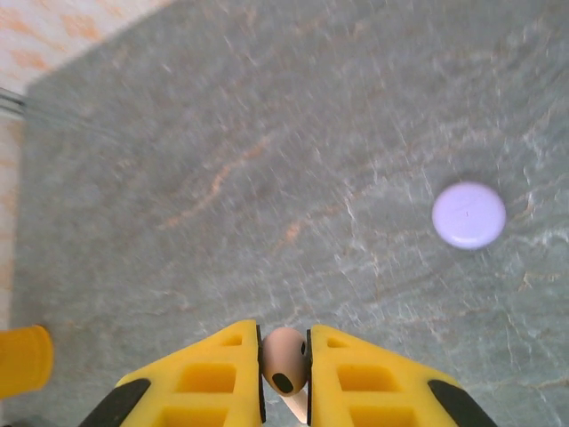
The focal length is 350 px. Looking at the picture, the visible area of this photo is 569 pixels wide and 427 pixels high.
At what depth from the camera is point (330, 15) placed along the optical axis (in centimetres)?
35.2

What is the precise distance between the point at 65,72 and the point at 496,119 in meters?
0.650

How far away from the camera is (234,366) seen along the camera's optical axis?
2.72 inches

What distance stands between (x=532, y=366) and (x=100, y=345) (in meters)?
0.476

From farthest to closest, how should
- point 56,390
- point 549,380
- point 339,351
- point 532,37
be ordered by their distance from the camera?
point 56,390
point 532,37
point 549,380
point 339,351

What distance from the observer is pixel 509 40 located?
0.270 m

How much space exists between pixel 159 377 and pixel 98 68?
60.5 centimetres

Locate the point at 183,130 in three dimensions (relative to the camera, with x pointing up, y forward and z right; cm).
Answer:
(10.0, 43.1, -13.0)

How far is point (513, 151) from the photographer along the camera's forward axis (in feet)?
0.851

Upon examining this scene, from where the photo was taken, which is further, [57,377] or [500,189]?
[57,377]

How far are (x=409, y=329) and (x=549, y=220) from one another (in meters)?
0.130

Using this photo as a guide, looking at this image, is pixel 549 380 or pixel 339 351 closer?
pixel 339 351

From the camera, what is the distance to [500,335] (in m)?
0.248

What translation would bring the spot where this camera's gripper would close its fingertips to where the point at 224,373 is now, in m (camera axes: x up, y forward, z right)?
(0.002, -0.023, -0.013)

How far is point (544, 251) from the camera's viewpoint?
24.3 centimetres

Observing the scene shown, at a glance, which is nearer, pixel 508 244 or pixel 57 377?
pixel 508 244

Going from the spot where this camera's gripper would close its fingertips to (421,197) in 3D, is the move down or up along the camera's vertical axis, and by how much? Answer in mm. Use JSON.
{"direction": "up", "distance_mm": 46}

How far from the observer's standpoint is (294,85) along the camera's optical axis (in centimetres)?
36.1

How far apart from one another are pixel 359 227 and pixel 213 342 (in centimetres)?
24.5

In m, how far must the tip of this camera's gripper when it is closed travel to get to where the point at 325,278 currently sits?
0.228

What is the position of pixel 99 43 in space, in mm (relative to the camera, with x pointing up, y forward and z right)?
(267, 548, -301)

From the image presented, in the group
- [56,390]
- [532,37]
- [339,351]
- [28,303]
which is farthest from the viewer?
[28,303]

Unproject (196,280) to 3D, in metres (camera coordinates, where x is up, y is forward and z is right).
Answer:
(-0.079, 0.390, -0.102)

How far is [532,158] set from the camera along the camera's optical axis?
9.96 inches

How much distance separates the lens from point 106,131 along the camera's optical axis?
509mm

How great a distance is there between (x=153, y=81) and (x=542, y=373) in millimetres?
516

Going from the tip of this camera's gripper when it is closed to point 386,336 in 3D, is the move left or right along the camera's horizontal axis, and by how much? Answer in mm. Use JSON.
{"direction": "right", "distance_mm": 81}
